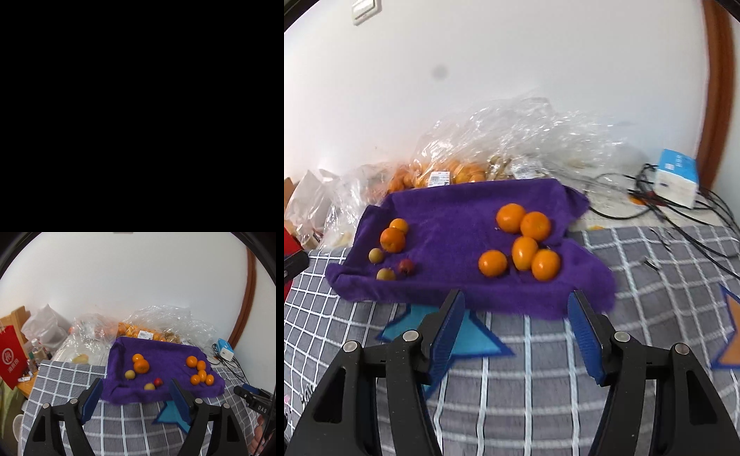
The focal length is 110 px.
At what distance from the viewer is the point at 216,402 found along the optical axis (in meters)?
0.23

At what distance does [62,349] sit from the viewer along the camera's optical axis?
0.32m

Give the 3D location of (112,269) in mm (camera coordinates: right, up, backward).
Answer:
(-102, 345, -343)

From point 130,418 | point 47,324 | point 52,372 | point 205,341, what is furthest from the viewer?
point 205,341

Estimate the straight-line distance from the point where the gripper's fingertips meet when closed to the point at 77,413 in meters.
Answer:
0.09

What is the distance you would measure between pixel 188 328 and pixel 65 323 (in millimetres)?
639

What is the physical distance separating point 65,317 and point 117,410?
1.745 feet

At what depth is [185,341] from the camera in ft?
1.36

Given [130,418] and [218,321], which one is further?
[218,321]

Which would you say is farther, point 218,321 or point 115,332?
point 218,321

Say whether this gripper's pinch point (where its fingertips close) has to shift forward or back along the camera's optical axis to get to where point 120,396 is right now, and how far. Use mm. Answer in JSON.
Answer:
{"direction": "forward", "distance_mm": 66}

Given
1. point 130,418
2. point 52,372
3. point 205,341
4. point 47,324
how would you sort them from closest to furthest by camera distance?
point 130,418 < point 52,372 < point 47,324 < point 205,341

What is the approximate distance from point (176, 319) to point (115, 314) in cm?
28.2

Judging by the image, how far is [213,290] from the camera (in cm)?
37.2

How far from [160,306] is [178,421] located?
40.2 centimetres

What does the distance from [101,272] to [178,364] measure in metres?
0.49

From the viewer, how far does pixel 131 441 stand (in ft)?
0.49

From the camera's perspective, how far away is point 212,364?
382 mm

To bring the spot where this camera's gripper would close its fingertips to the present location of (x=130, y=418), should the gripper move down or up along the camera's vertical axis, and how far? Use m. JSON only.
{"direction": "down", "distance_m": 0.105}

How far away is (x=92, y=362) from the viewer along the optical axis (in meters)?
0.29

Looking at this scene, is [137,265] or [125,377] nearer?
[125,377]

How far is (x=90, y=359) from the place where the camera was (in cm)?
30.4

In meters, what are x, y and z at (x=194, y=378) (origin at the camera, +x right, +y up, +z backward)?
(0.170, -0.079, -0.270)

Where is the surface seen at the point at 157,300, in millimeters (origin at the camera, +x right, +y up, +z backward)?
(95, 228, -433)

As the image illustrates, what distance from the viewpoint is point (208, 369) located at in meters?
0.31

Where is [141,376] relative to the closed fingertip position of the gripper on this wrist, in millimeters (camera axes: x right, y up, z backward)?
(13, -33, -147)

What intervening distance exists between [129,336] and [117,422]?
32.0 cm
